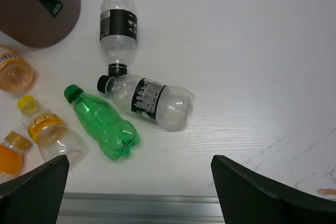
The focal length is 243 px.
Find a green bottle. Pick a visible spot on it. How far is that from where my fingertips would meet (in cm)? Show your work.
Where the fingertips would meet: pixel (138, 160), depth ≈ 14.9 cm
Green bottle: pixel (103, 124), depth ≈ 35.7 cm
Forward = object depth − fingertip depth = 35.7 − 14.9 = 20.8 cm
Right of the fingertips ≈ -5.5 cm
Down from the fingertips ≈ -2.1 cm
Total distance = √(forward² + right² + down²) = √(20.8² + (-5.5)² + (-2.1)²) = 21.6 cm
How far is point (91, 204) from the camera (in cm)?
39.9
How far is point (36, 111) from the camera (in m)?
0.409
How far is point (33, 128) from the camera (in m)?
0.379
